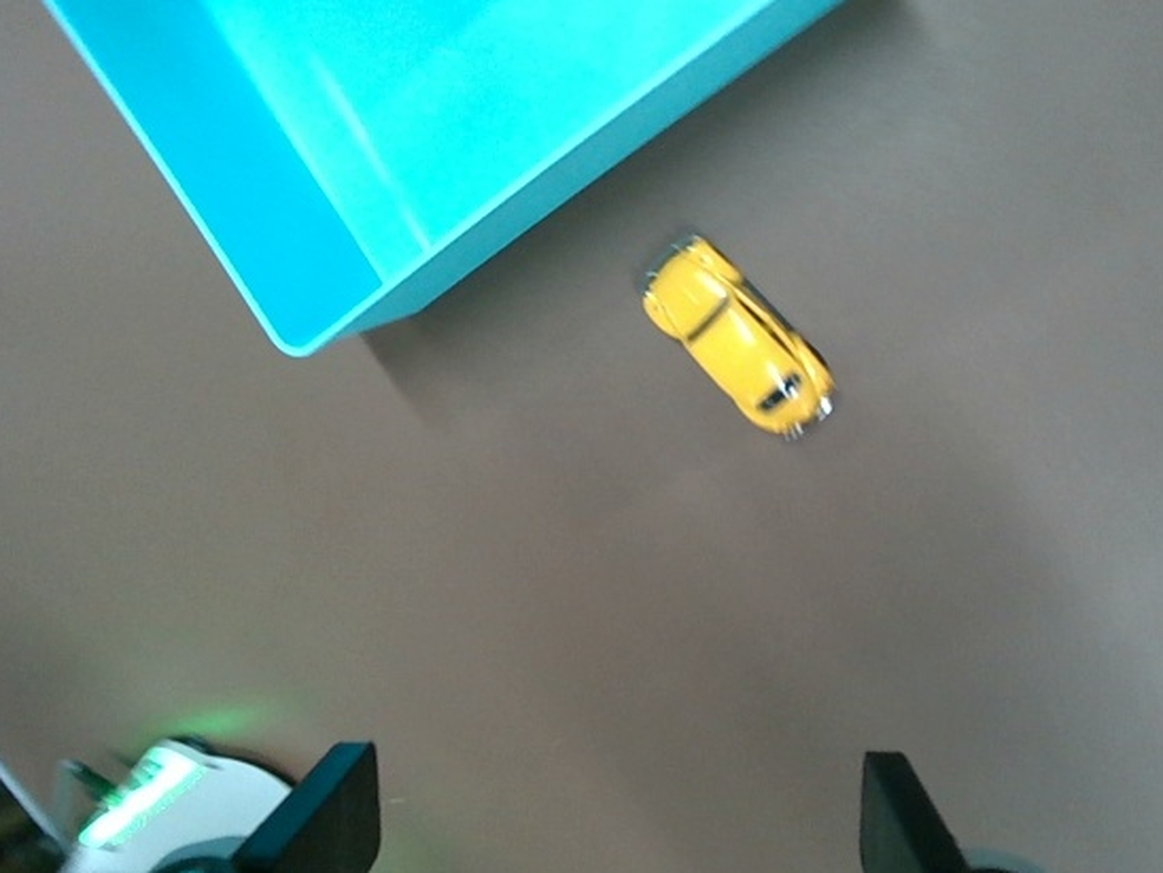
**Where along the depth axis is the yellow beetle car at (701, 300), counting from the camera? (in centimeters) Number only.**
40.8

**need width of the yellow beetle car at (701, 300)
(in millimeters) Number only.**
44

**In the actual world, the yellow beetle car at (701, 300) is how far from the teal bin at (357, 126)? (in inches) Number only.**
8.5

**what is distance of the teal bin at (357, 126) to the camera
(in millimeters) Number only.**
444

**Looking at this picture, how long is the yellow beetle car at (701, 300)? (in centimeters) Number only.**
11.6

